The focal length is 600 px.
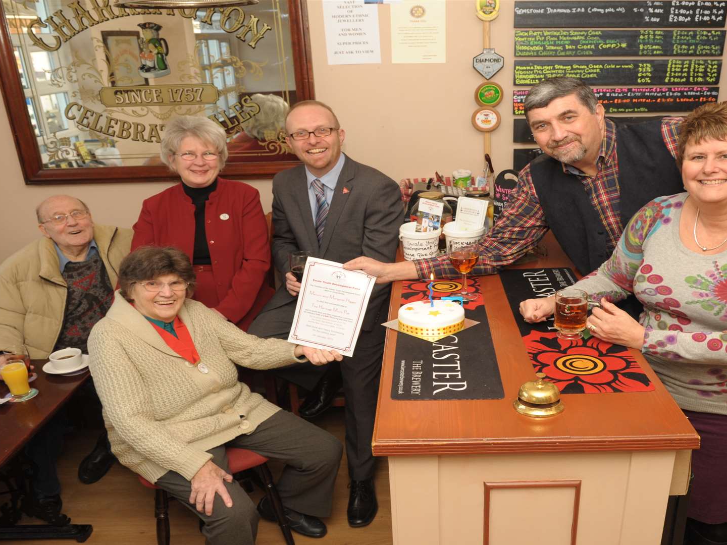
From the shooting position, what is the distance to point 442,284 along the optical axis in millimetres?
2268

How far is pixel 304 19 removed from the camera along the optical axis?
315cm

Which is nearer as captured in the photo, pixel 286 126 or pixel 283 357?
pixel 283 357

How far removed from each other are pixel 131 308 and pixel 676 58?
114 inches

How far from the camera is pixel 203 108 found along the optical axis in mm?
3360

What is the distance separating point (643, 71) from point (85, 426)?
11.8 ft

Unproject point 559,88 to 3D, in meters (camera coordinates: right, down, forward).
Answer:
(0.67, -0.64, 2.04)

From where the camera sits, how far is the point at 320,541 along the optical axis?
2500 millimetres

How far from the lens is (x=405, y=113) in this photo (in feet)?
10.8

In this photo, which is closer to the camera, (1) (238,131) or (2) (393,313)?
(2) (393,313)

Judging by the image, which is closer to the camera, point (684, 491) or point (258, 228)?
point (684, 491)

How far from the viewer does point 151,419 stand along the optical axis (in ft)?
6.99

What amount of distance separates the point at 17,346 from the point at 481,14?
2.66 metres

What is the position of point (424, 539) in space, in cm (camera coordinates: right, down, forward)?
(15, 67, 151)

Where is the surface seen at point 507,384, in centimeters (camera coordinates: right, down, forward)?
(37, 29, 155)

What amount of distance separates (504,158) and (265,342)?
1.75m

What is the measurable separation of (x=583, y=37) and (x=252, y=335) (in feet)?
7.30

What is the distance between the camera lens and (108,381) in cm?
208

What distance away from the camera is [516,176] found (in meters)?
3.11

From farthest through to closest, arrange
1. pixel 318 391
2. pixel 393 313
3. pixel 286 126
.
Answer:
pixel 318 391 → pixel 286 126 → pixel 393 313

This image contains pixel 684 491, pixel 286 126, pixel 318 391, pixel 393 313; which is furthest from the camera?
pixel 318 391

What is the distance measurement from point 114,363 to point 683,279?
182cm

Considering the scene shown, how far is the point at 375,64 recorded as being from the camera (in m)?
3.21
